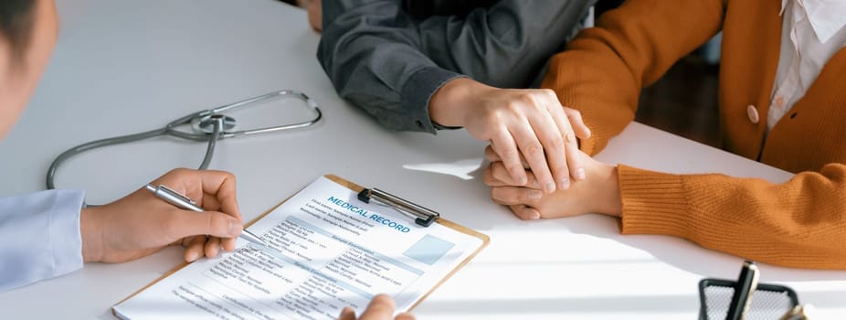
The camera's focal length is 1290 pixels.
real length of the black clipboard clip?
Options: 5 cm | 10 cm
10 cm

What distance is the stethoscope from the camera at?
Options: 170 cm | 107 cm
170 cm

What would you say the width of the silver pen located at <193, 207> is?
1 cm

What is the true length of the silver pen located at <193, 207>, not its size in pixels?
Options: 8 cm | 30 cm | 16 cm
16 cm

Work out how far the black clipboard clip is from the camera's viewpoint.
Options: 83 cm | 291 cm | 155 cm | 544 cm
155 cm

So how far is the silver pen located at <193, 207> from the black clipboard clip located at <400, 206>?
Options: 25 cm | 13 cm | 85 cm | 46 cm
25 cm

